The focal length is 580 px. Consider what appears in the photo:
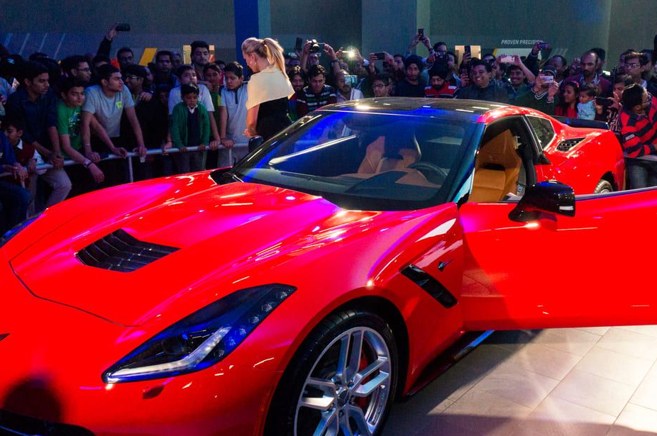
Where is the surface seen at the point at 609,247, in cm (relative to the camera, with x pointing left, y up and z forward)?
(-136, -14, 273)

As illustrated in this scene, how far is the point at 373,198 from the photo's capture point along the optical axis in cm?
268

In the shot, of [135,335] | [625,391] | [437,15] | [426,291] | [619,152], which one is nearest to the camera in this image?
[135,335]

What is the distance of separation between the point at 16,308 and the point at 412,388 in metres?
1.59

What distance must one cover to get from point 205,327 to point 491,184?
2.38 meters

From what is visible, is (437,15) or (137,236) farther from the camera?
(437,15)

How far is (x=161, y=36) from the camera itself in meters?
15.5

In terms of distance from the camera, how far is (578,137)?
14.8ft

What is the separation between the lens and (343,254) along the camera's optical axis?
2.18 m

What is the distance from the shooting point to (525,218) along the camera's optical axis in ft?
8.86

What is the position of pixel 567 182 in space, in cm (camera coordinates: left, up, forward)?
(-173, 26, 407)

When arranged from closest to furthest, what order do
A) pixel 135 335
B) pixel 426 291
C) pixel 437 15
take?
pixel 135 335 → pixel 426 291 → pixel 437 15

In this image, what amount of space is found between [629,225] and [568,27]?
17.7m

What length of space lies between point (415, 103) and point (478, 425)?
6.07 feet

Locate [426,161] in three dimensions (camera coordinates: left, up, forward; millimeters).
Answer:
(-508, 289, 2948)

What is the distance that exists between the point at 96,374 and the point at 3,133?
4135mm

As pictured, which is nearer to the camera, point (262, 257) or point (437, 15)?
point (262, 257)

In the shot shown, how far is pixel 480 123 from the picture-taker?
307cm

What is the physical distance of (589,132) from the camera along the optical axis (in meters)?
4.69

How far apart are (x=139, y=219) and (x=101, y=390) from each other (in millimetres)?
1062

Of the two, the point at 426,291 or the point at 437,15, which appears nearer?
the point at 426,291

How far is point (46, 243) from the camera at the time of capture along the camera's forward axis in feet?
8.47

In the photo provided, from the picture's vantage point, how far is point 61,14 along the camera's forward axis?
1524 cm
